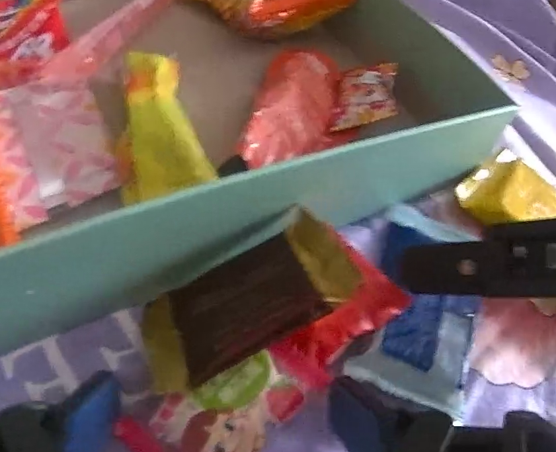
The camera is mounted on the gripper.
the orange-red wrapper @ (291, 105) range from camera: 9.4 inches
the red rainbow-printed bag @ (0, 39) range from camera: 8.9 inches
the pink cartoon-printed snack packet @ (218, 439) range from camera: 5.6 inches
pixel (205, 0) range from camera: 12.1 inches
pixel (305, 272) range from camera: 6.6 inches
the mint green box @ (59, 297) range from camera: 5.7 inches
